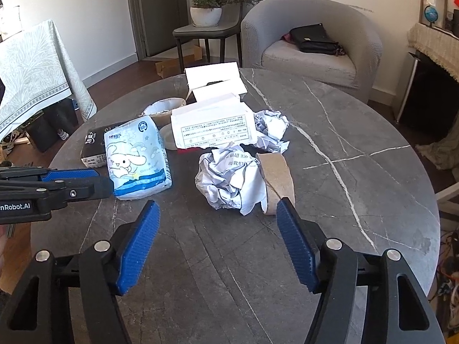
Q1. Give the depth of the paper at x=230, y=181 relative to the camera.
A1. 158 millimetres

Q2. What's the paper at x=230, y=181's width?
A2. 50 millimetres

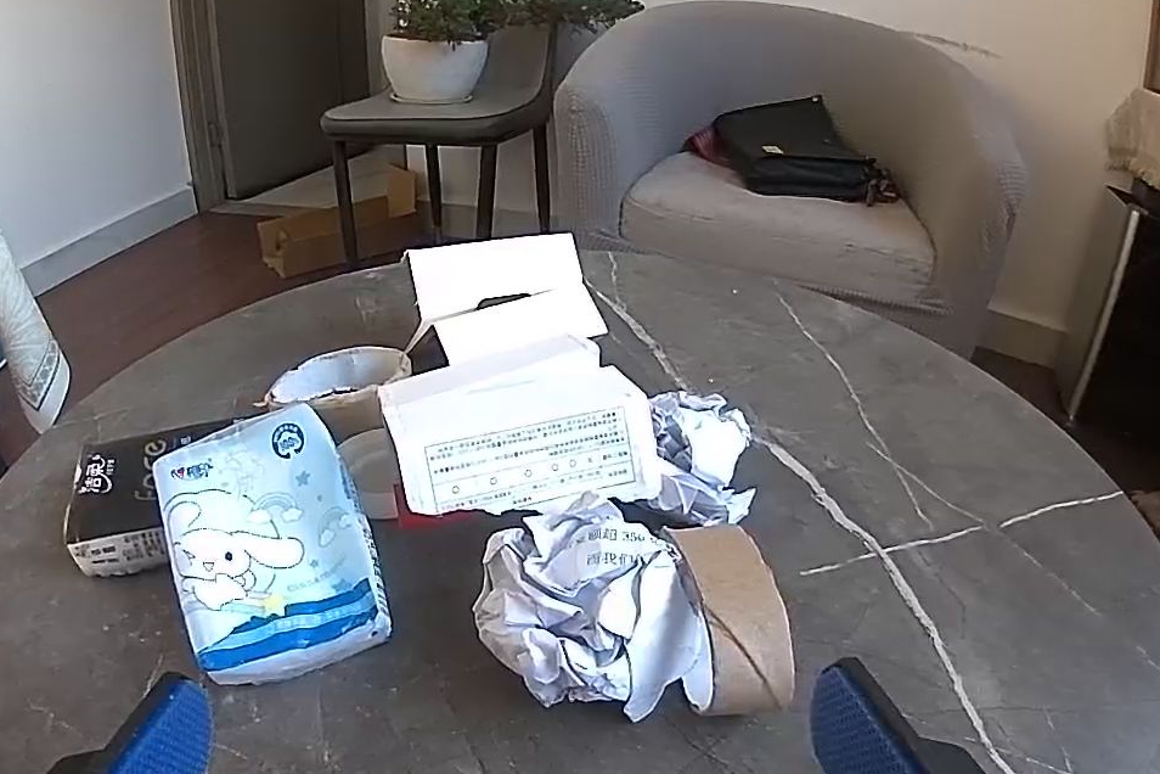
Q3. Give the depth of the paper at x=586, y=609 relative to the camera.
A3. 177 millimetres

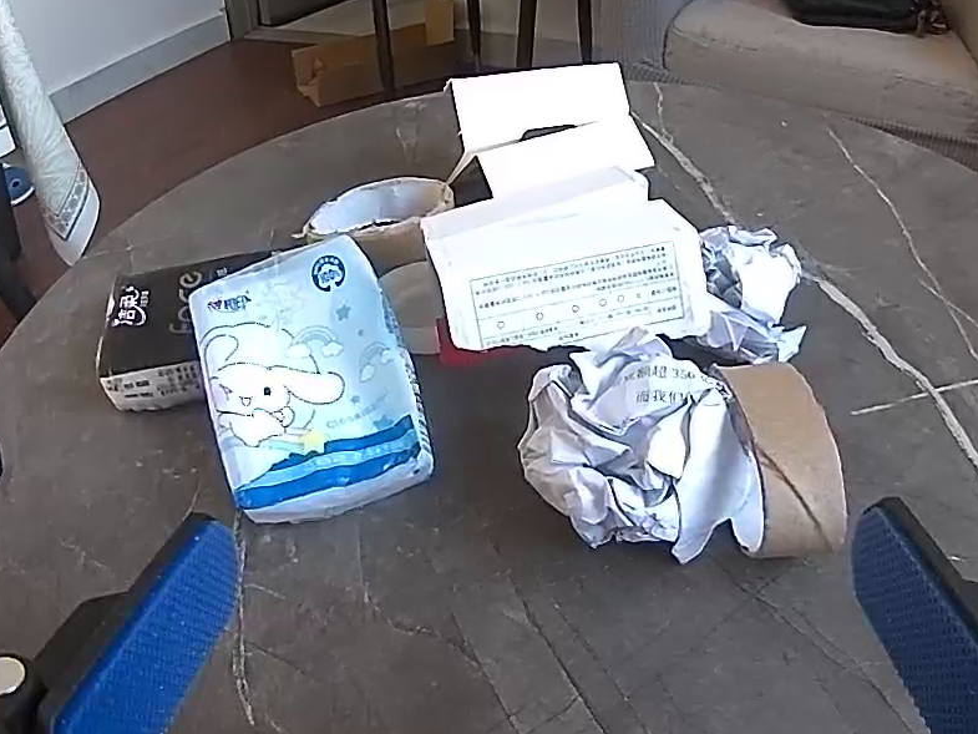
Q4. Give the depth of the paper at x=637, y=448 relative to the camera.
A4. 177 millimetres

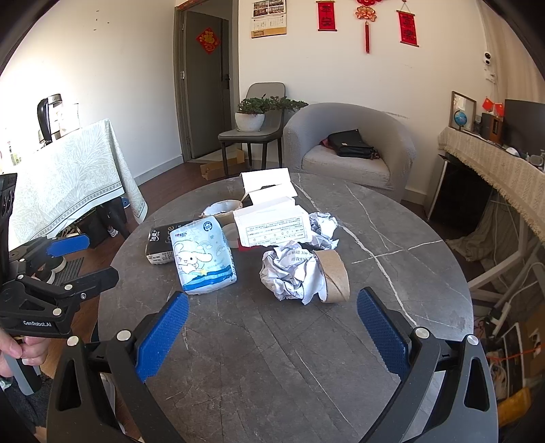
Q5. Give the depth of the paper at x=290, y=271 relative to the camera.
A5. 177 millimetres

